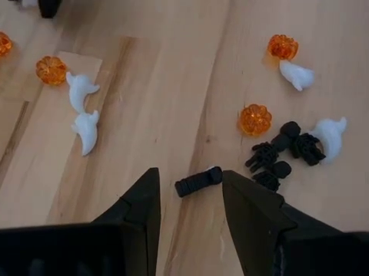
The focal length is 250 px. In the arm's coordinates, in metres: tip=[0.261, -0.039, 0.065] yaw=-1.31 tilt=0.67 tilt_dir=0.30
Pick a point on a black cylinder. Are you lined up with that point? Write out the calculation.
Black cylinder: pixel (197, 181)
Spot straight below the gripper: (199, 198)
Error right in the image ≈ -0.003 m
Error up in the image ≈ 0.010 m
Image right, in the arm's axes = (cos(yaw), sin(yaw)) = (cos(-1.31), sin(-1.31)) = (0.258, -0.966)
Image up, in the arm's axes = (-sin(yaw), cos(yaw)) = (0.966, 0.258)
Move = error right · image right + error up · image up = -0.003 · (0.258, -0.966) + 0.010 · (0.966, 0.258) = (0.009, 0.005) m
New position = tip + move = (0.261, -0.039) + (0.009, 0.005) = (0.270, -0.034) m
Distance to move = √(0.009² + 0.005²) = 0.010 m
Lined up (within 0.02 m)? 0.010 < 0.02, so yes
